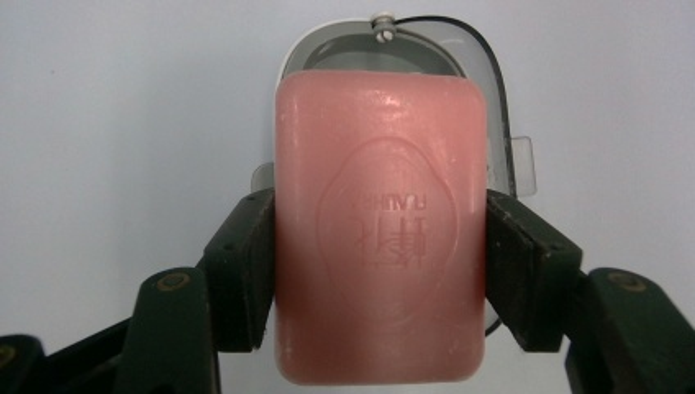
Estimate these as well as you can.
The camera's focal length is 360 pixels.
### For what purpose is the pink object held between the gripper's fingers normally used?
It is normally used for washing the hands or body.

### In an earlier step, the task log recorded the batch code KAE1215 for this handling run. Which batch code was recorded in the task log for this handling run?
The recorded batch code was KAE1215.

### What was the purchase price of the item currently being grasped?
The photo cannot show that.

### the depth at the spot at pixel <202, 155>? Use centimetres. Round it.
18 cm

### Camera distance of the open grey soap dish @ <492, 91>? Use centimetres. Round it.
19 cm

### Find the real distance, not the image one, between the spot at pixel <394, 342> and the pink soap bar @ <377, 229>. Use centimetres. Round it.
3 cm

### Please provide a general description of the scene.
A dark two-fingered gripper holds a pink bar of soap with rounded corners and an embossed oval design. Behind it, partly hidden, is a grey container with a black cord and translucent parts. The background is a plain, pale surface.

